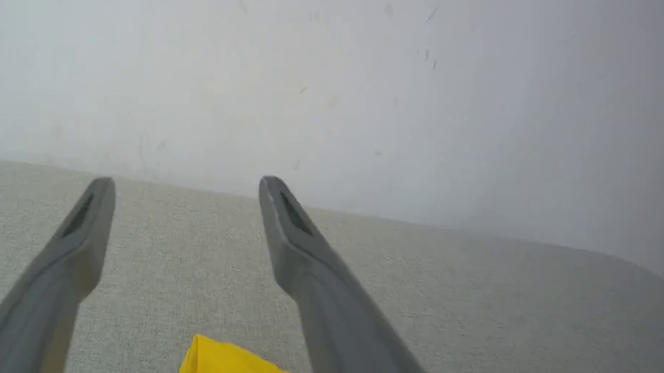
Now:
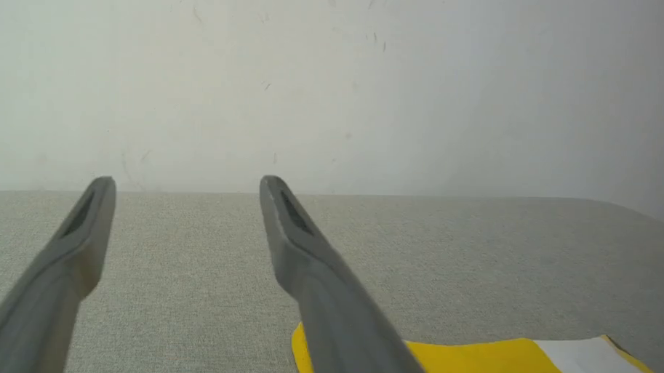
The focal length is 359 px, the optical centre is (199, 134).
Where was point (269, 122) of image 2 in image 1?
[296, 128]
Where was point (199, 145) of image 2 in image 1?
[219, 141]
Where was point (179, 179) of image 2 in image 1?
[192, 173]
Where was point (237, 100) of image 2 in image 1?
[266, 101]
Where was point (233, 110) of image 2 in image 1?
[261, 111]
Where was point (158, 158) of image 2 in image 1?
[175, 148]
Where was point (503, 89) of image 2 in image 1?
[546, 128]
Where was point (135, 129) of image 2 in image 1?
[155, 116]
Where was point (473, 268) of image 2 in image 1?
[503, 326]
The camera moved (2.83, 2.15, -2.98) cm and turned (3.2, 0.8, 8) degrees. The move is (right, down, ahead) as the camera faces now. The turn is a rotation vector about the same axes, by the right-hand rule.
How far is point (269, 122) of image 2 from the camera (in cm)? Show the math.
In image 1: (296, 128)
Lens distortion: small
Without the rotation = (296, 128) rotated by (-3.2, -0.8, -8) degrees = (290, 135)
Shift in x = 290 - 269 = 21 px
Pixels from centre = 290 - 199 = 91 px
Depth = (focal length · move right - pixels from centre · move ahead) / shift = (359 · 2.83 - 91 · (-2.98)) / 21 = (1015.97 - (-271.18)) / 21 = 1287.15 / 21 = 61.3 cm
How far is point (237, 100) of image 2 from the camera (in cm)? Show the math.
In image 1: (266, 101)
Lens distortion: small
Without the rotation = (266, 101) rotated by (-3.2, -0.8, -8) degrees = (257, 113)
Shift in x = 257 - 237 = 20 px
Pixels from centre = 257 - 199 = 58 px
Depth = (focal length · move right - pixels from centre · move ahead) / shift = (359 · 2.83 - 58 · (-2.98)) / 20 = (1015.97 - (-172.84)) / 20 = 1188.81 / 20 = 59.4 cm
